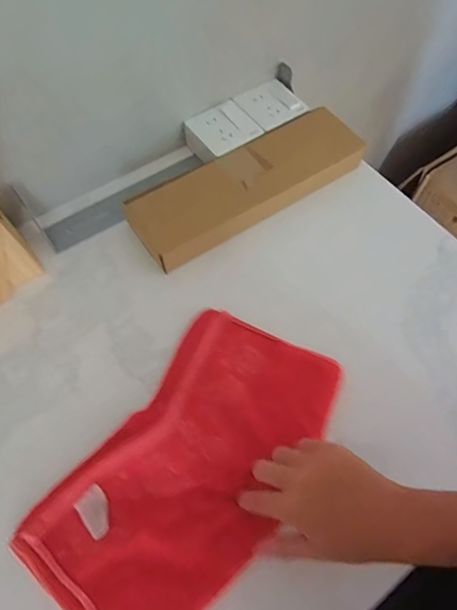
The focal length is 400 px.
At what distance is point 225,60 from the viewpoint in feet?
2.07

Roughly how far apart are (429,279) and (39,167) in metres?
0.55

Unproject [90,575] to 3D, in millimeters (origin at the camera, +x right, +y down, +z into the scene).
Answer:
(-123, 241, 348)

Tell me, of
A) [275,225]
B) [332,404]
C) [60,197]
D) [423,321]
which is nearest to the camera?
[332,404]

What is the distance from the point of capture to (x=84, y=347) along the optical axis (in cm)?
48.0

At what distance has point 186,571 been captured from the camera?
13.95 inches

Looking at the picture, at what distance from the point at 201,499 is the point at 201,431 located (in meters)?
0.07

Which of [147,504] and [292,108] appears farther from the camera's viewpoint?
[292,108]

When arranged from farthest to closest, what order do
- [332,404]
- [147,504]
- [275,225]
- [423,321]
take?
[275,225]
[423,321]
[332,404]
[147,504]

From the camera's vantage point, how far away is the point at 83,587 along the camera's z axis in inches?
13.58

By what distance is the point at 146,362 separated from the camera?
1.525ft

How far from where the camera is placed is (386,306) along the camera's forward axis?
0.50 meters

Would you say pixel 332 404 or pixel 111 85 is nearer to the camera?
pixel 332 404

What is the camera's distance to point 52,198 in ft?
1.95

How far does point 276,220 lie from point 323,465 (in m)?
0.32

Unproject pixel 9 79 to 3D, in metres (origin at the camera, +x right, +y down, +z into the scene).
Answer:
(-0.292, -0.300, 0.562)

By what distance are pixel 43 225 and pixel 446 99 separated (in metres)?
1.18

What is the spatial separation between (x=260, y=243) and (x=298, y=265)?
0.188ft

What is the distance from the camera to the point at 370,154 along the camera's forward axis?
115.0cm

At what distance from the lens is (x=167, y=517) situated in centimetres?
37.2

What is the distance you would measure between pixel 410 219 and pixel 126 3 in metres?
0.47

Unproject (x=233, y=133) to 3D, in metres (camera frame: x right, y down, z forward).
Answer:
(0.007, -0.247, 0.598)
